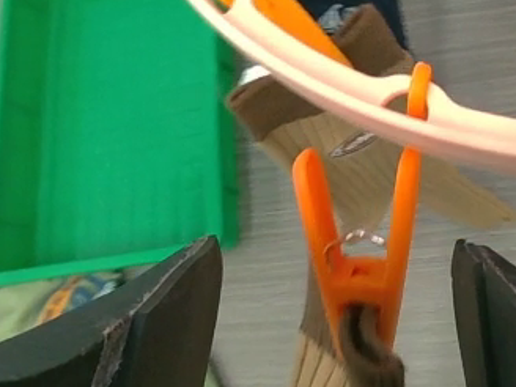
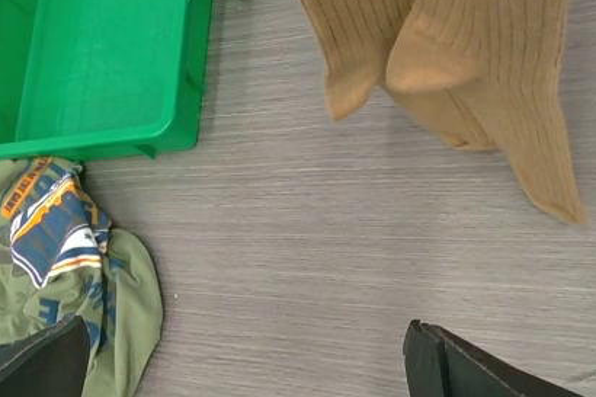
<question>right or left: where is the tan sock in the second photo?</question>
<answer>right</answer>
